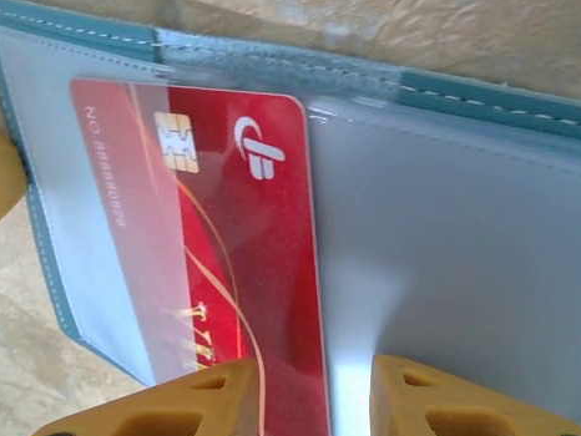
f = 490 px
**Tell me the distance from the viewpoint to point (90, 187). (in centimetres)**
11.9

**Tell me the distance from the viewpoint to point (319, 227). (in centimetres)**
8.6

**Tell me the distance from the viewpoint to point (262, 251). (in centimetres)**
9.3

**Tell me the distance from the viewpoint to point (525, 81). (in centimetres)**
6.5

